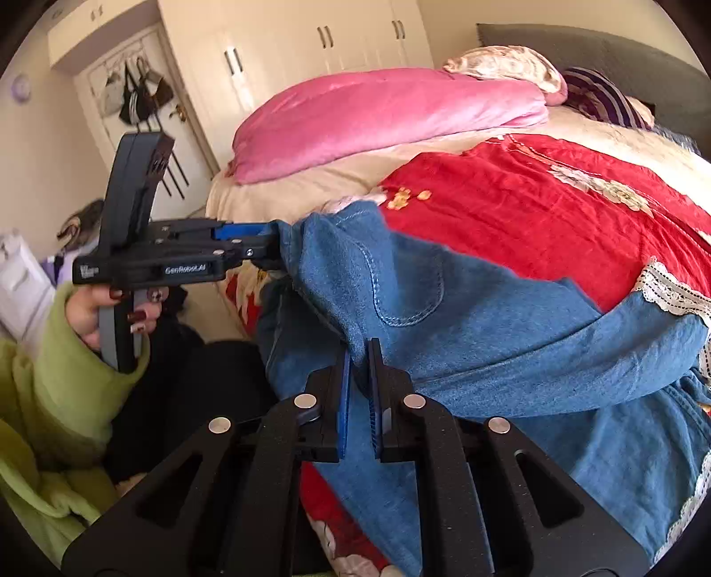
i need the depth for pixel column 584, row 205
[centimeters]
25
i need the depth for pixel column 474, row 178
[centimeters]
34
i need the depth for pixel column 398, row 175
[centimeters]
41
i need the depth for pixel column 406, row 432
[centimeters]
7
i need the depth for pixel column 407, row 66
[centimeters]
201
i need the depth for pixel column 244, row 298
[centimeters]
31
